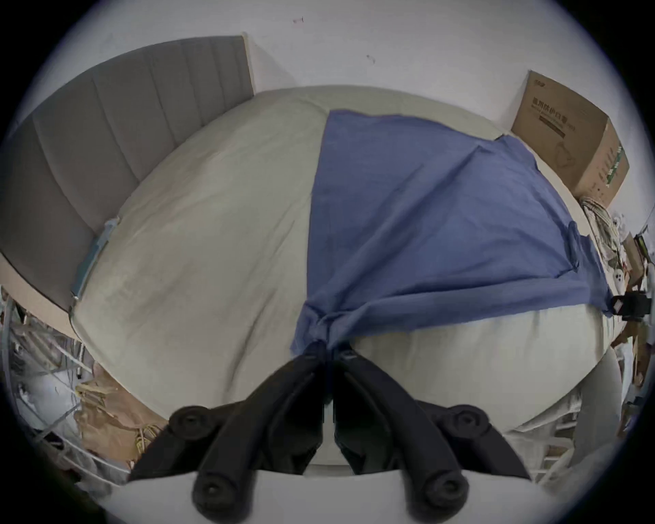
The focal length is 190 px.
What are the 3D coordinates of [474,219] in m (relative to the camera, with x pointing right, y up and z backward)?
(0.177, 0.053, -0.188)

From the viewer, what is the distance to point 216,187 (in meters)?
0.217

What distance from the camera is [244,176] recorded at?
0.226 metres

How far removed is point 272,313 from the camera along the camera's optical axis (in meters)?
0.132

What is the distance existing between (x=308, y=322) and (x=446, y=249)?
0.149 metres

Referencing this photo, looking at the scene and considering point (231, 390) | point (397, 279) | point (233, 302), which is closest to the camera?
point (231, 390)

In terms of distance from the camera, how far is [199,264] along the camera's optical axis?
154 mm

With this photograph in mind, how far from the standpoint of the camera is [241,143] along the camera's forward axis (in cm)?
29.3

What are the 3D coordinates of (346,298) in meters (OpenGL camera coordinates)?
(0.014, -0.027, -0.145)

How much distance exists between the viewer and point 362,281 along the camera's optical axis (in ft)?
0.502

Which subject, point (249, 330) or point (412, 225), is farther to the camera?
point (412, 225)

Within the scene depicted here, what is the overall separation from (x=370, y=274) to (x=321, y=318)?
5.5cm

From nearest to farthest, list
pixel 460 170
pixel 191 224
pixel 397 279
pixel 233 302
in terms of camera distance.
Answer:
pixel 233 302 < pixel 397 279 < pixel 191 224 < pixel 460 170

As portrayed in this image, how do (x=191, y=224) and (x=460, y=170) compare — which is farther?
(x=460, y=170)

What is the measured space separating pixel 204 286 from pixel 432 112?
2.481 ft

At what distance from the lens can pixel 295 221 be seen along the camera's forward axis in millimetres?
179

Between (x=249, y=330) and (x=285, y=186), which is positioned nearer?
(x=249, y=330)

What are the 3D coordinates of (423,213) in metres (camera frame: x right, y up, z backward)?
(0.104, 0.054, -0.191)

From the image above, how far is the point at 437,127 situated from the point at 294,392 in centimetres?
52.0

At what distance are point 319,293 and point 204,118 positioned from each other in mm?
690

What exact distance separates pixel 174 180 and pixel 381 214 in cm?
33.5

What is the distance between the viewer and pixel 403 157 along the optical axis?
0.246 meters

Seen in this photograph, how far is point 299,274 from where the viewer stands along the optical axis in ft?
0.490
